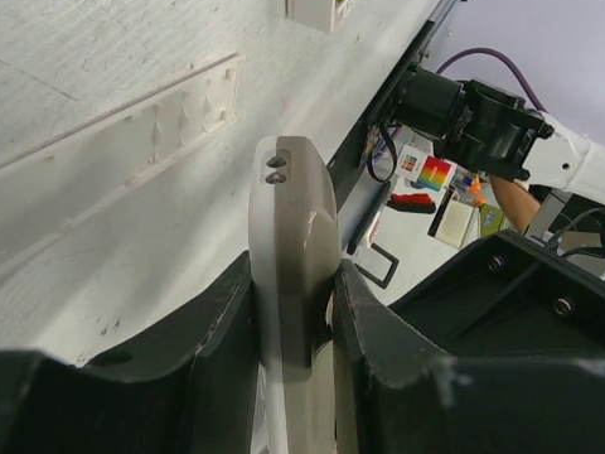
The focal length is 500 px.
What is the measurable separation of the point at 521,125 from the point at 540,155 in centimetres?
3.4

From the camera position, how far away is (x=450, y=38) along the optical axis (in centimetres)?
77.6

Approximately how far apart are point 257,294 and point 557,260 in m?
0.12

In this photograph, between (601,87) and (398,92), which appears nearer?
(398,92)

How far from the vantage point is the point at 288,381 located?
138mm

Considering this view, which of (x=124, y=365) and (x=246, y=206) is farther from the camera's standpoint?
(x=246, y=206)

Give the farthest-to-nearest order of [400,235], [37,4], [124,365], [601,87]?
[400,235]
[601,87]
[37,4]
[124,365]

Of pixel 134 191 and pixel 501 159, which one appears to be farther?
pixel 501 159

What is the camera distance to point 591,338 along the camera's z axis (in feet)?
0.56

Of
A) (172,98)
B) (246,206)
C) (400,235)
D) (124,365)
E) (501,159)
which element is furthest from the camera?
(400,235)

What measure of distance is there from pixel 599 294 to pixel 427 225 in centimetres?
283.3

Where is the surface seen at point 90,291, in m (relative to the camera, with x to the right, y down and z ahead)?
(-0.070, 0.021, 0.165)

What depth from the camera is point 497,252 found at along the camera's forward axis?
197 mm

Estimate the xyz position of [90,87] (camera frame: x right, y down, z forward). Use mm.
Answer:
(-53, -35, 123)

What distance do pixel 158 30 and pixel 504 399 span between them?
13.5 centimetres

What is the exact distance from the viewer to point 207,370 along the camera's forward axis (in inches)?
3.04

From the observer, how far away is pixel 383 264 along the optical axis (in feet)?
8.60

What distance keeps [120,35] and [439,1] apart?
52.7cm

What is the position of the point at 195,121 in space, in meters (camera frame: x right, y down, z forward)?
(-0.038, -0.037, 0.174)

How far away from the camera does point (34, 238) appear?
0.422 ft

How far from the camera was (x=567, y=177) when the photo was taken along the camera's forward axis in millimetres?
459

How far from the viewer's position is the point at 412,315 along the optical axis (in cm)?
17.8

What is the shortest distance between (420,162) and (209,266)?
0.67 meters
